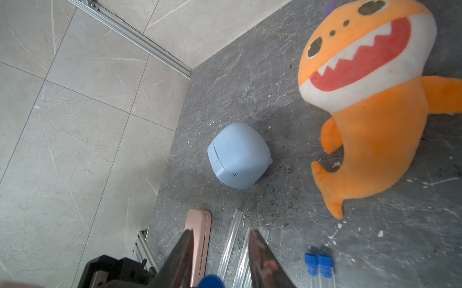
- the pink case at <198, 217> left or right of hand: left
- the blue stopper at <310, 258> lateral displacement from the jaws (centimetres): 11 to the right
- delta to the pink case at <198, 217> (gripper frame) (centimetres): 6 to the left, 22 down, 20 forward
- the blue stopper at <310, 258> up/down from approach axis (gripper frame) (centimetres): 13 down
